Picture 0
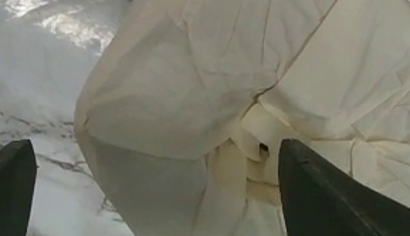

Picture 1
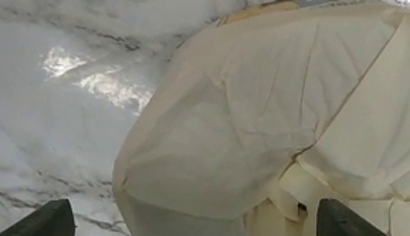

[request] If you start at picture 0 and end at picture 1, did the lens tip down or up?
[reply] up
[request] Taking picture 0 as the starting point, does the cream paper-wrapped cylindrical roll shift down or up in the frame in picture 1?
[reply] down
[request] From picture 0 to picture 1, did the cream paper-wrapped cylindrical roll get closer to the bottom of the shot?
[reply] yes
